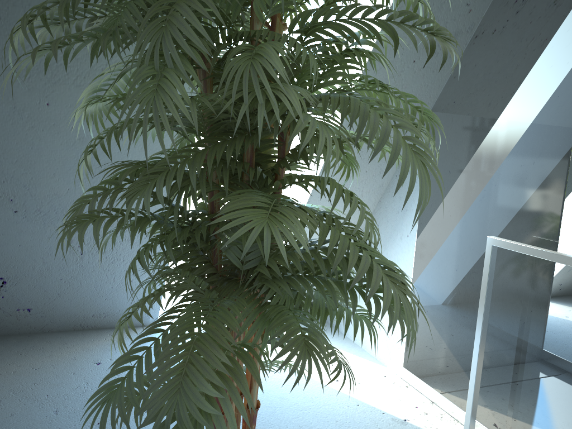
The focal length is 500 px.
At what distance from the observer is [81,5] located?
1640mm

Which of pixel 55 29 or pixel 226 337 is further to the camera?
pixel 55 29

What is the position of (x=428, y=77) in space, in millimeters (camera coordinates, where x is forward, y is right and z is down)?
(2247, 647, -622)

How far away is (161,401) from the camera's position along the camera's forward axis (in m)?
0.79

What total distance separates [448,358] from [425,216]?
67cm

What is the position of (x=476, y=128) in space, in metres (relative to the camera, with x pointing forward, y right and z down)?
(2.11, 0.81, -0.37)

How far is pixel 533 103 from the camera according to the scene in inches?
72.6

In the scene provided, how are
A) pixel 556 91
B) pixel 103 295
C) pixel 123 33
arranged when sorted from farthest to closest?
pixel 103 295
pixel 556 91
pixel 123 33

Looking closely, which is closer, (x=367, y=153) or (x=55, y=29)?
(x=55, y=29)

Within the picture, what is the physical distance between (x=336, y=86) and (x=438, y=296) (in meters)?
1.10

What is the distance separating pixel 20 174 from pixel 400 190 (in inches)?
70.3

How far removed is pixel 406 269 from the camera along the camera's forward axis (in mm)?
2543

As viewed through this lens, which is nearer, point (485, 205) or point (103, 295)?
point (485, 205)

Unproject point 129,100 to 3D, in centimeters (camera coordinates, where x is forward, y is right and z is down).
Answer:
(80, -25, -18)

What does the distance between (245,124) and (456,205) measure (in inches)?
57.1

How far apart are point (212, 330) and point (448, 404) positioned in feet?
5.67

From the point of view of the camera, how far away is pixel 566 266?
5.62ft

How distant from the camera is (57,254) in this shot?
7.95ft

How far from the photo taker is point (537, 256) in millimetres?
1671

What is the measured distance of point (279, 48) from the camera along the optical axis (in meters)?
0.82

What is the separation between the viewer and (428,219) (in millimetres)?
2393

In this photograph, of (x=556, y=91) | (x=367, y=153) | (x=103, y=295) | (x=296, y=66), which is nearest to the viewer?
(x=296, y=66)

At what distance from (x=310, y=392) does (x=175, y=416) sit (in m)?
1.65
